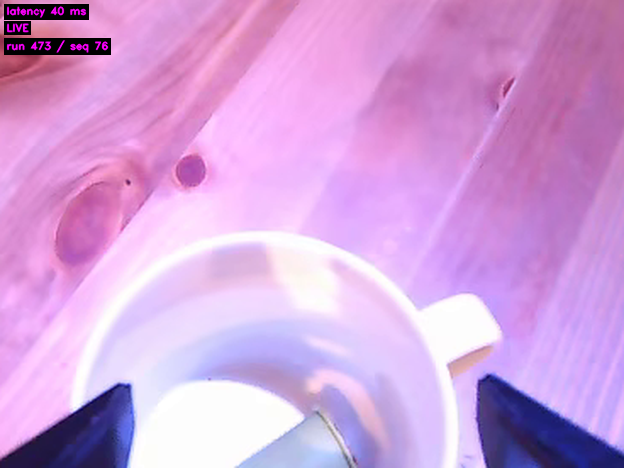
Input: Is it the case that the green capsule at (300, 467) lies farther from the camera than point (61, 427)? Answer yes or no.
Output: yes
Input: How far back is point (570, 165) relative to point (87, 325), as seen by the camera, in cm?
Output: 5.7 centimetres
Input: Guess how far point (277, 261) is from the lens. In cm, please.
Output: 18.6 centimetres
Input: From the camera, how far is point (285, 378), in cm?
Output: 23.3 centimetres
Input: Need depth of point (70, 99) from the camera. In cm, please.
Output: 28.5 centimetres
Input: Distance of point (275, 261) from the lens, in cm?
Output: 18.6 centimetres
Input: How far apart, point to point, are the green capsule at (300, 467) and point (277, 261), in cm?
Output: 6.0 centimetres
